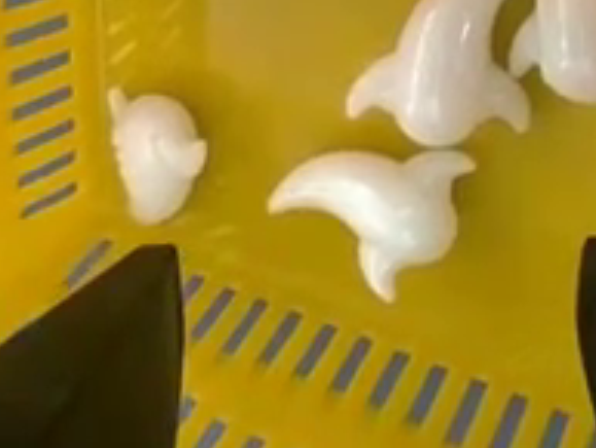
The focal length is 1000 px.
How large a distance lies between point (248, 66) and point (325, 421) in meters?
0.06

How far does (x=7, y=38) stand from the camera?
0.17 m

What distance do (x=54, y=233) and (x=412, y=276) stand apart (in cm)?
6.9

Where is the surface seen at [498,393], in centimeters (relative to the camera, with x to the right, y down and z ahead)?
(3.3, 2.8, 17.2)

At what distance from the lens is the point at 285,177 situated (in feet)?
0.58

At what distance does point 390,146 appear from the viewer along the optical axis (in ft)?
0.54

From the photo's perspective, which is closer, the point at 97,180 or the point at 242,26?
the point at 242,26

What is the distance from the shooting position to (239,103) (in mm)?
176

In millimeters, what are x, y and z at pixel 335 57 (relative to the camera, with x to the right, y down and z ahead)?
(6, -27, 162)

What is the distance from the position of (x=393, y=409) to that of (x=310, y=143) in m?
0.05

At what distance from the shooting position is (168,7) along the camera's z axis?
0.17 metres

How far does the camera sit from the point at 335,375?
0.575ft

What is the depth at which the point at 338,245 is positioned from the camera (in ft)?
0.59

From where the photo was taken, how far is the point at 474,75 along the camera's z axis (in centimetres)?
14.0

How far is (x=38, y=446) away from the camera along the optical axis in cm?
6.4

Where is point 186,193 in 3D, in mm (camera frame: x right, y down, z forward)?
(-21, -6, 186)

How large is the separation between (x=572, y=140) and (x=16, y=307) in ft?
0.34

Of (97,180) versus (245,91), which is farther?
(97,180)

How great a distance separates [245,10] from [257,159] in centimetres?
2.8

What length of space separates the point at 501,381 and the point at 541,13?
0.228ft
